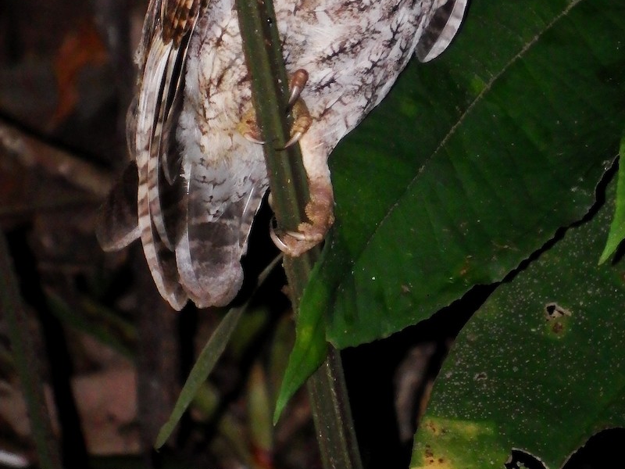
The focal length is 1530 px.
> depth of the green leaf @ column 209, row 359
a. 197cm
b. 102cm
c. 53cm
c. 53cm
